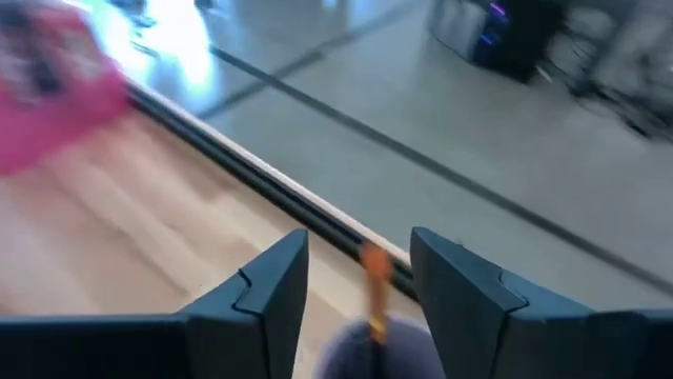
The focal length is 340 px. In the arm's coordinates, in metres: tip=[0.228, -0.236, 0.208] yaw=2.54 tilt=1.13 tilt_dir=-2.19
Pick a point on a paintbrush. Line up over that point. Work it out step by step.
Paintbrush: pixel (374, 258)
Spot straight below the gripper: (347, 343)
Error right in the picture: about 0.011 m
Error up in the picture: about 0.026 m
Picture right, in the arm's axes = (cos(yaw), sin(yaw)) = (cos(2.54), sin(2.54)) = (-0.824, 0.566)
Picture up, in the arm's axes = (-sin(yaw), cos(yaw)) = (-0.566, -0.824)
Move = error right * picture right + error up * picture up = 0.011 * (-0.824, 0.566) + 0.026 * (-0.566, -0.824) = (-0.024, -0.015) m
Target = tip + move = (0.228, -0.236) + (-0.024, -0.015) = (0.204, -0.251) m
Length of the move = sqrt((-0.024)^2 + (-0.015)^2) = 0.028 m
Lined up to begin with (within 0.02 m)? 0.028 >= 0.02, so no
